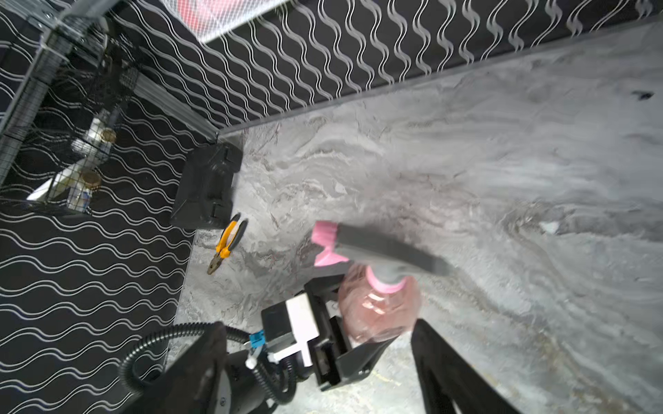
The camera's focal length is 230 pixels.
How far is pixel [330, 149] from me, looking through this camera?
Approx. 0.58 metres
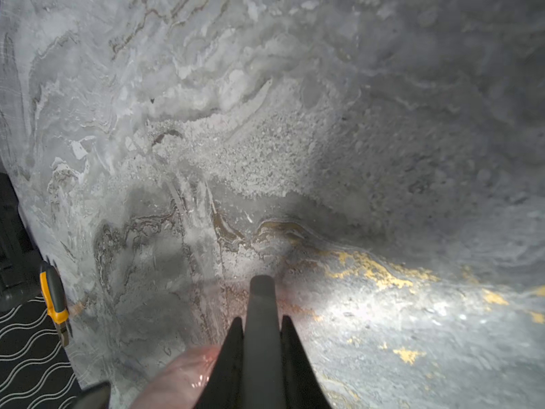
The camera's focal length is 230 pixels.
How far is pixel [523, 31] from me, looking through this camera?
Approx. 0.07 metres
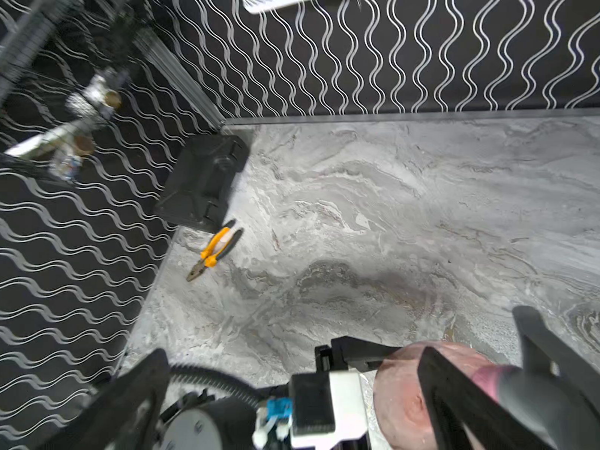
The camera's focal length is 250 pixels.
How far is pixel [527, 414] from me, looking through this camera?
Approx. 0.11 metres
